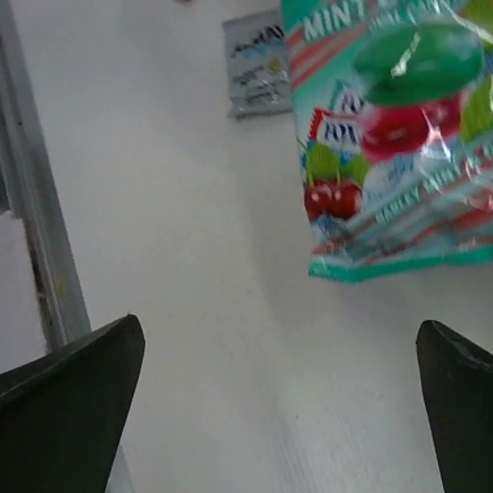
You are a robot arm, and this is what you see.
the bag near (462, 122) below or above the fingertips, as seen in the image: above
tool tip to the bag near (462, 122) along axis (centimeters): 8.3
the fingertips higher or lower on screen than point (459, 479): higher
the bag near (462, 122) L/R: right
